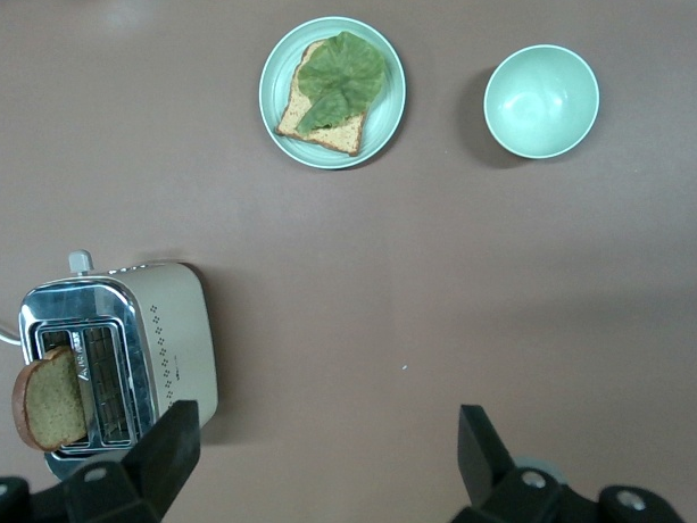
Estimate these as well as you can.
Report the depth value at the point at (91,455). I need it in centimetres. Tell me briefly.
Answer:
Around 52.4 cm.
Roughly how far is the point at (281,252) from the point at (54,310) in the actual scene? I need it in centimetres. Tell me briefly.
Answer:
~28.4 cm
distance from camera to the point at (682,325)? I need it in centimetres. Tell me briefly.
Answer:
57.8 cm from the camera.
Tell me how far into the scene the point at (54,310) sits, measured from the camera. I need it in centimetres. Tell me briefly.
Answer:
50.4 cm or so.
When you look at this photo, can you tell me which of the two, the point at (101,462) or the point at (281,252), is positioned farther away from the camera that took it? Answer in a sentence.
Answer:
It's the point at (281,252).
I want to know how far the point at (257,202) is from the camera. I need it in centimetres. Tell me briefly.
Answer:
Depth: 64.0 cm.
Depth estimate for the point at (201,328), please. I need it in centimetres. Tell me briefly.
Answer:
Close to 62.7 cm.
